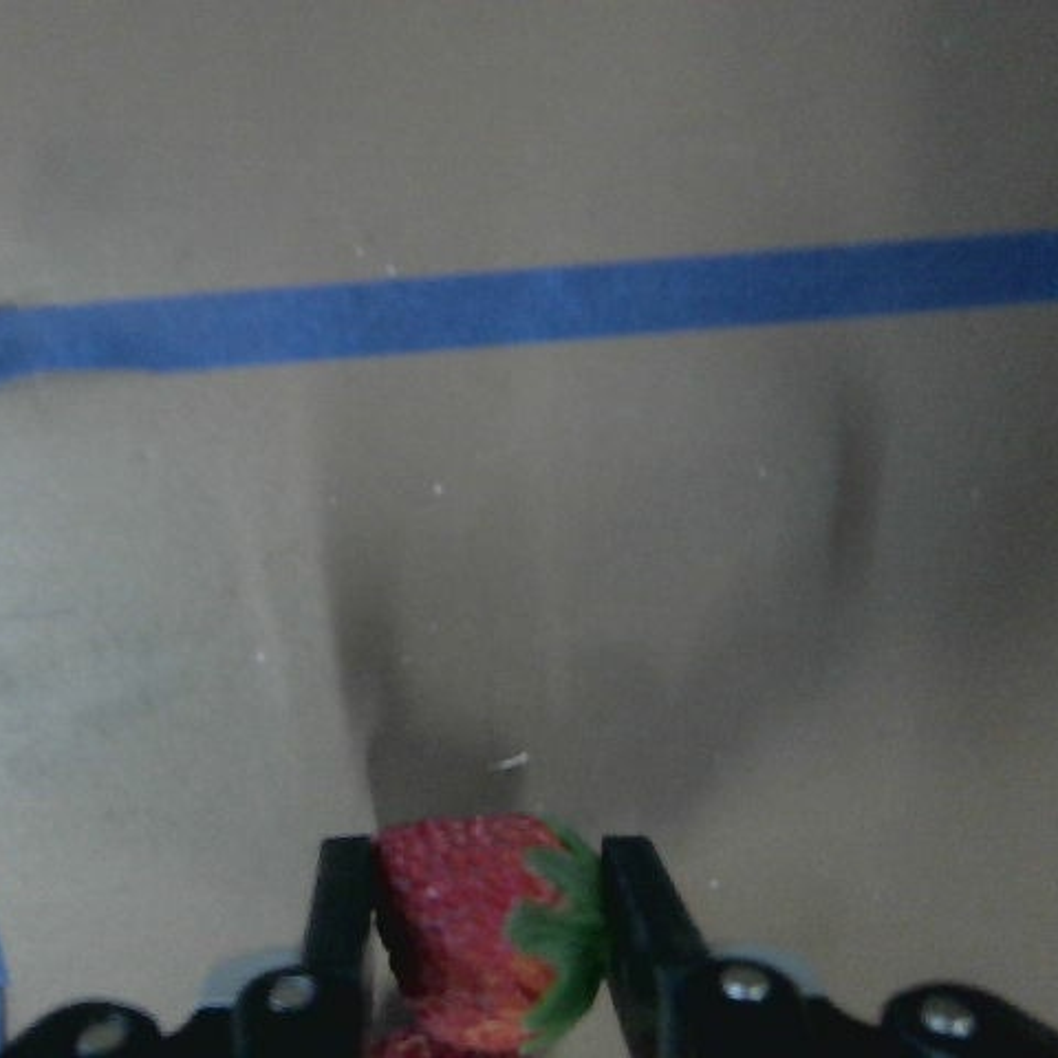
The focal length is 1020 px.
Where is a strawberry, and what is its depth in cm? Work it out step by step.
Location: (490, 926)
Edge pixels: (383, 943), (603, 926)
Size in pixels = sqrt((603 - 383)**2 + (943 - 926)**2) = 221 px
Real size ~ 3.0 cm
Depth = focal length * real size / size in pixels = 1020 * 3.0 / 221 = 13.8 cm
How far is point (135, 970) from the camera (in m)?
0.17
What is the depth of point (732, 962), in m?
0.12
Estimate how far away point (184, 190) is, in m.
0.13
